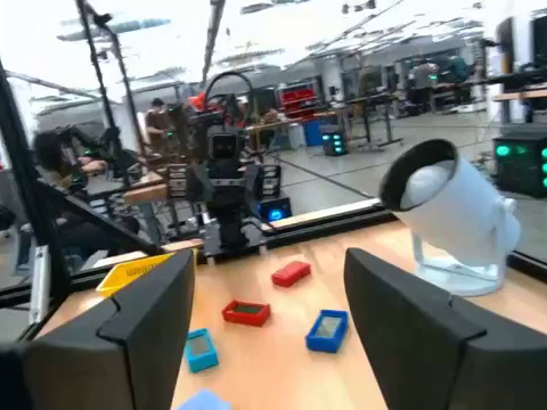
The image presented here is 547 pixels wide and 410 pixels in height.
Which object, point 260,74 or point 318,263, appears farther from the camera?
point 260,74

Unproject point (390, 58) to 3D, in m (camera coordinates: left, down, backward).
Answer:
(-1.622, -2.056, -5.320)

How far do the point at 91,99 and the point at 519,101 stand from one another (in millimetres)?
4733

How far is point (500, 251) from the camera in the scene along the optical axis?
47.6cm

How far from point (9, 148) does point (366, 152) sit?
5596 millimetres

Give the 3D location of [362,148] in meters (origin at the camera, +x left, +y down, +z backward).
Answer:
(-1.358, -0.871, -5.830)

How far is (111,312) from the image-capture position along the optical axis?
0.07 metres

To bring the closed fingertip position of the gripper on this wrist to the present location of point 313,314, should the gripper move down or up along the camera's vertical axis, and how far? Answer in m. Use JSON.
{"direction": "down", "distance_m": 0.129}

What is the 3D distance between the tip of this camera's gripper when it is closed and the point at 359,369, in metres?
0.32

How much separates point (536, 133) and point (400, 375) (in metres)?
3.98

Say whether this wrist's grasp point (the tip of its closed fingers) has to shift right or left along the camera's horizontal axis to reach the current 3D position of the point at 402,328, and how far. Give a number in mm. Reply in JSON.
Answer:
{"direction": "right", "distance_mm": 26}

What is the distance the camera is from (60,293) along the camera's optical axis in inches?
27.49

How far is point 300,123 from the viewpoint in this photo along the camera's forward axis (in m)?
5.67

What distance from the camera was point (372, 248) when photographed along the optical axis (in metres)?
0.68

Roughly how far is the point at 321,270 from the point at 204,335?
0.24 metres

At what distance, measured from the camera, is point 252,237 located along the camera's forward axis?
782mm

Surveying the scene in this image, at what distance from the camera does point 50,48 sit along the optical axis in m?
4.16

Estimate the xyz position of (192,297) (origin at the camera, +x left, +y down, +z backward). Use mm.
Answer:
(22, 25, -99)

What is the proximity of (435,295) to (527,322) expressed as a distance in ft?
1.40

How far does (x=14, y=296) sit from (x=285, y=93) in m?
5.15

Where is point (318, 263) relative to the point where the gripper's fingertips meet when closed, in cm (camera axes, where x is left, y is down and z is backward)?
(-7.7, 8.5, -54.9)

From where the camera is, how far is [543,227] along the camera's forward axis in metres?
2.69

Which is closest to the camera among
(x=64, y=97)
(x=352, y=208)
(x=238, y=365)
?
(x=238, y=365)

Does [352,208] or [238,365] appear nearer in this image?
[238,365]

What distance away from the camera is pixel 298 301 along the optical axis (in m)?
0.54

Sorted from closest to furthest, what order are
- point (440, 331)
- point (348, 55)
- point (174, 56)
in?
point (440, 331) → point (174, 56) → point (348, 55)

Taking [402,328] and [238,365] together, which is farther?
[238,365]
